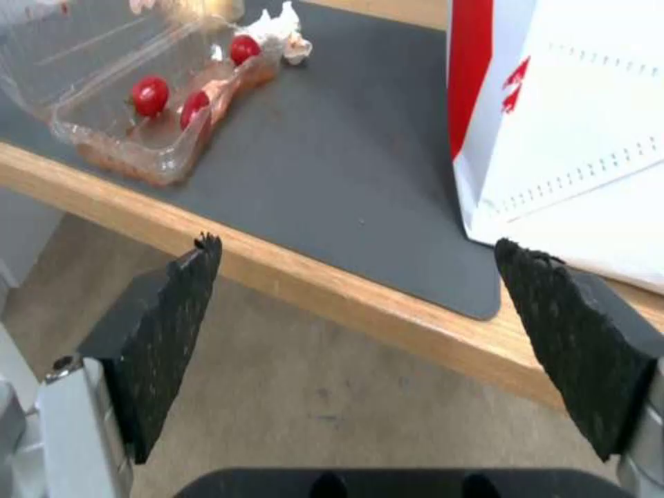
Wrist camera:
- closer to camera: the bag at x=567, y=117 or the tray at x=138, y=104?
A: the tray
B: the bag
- B
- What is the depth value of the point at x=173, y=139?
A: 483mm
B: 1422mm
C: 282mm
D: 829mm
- C
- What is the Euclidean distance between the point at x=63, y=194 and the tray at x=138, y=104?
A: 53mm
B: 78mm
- B
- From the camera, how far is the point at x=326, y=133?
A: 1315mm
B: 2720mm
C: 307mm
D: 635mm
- C
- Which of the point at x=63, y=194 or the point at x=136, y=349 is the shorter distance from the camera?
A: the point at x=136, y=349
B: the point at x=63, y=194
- A
